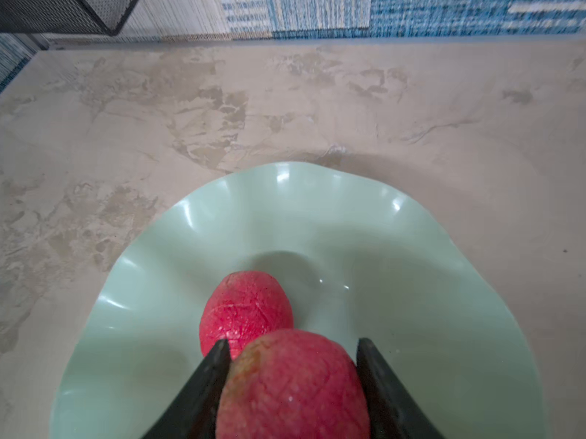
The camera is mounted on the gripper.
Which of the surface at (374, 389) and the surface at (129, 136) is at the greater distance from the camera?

surface at (129, 136)

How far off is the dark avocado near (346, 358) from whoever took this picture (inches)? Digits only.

No dark avocado in view

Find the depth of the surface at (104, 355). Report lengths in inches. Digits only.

5.9

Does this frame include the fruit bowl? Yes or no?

Yes

